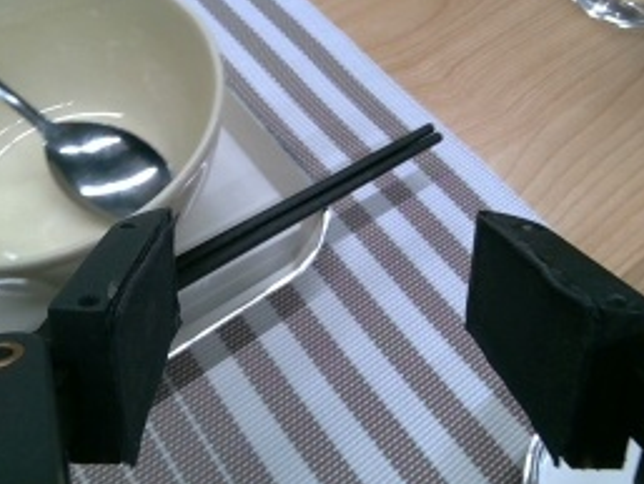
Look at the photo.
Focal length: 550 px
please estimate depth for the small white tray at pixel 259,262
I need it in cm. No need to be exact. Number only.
21
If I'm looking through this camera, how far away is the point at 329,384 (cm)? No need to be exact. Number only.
20
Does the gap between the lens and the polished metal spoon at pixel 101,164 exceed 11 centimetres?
Yes.
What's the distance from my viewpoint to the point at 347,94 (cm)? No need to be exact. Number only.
26
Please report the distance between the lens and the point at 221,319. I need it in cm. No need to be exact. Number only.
20
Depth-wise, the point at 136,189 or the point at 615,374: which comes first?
point at 615,374
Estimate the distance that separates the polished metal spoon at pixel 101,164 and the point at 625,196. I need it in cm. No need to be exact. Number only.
22
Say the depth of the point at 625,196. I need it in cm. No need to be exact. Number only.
25
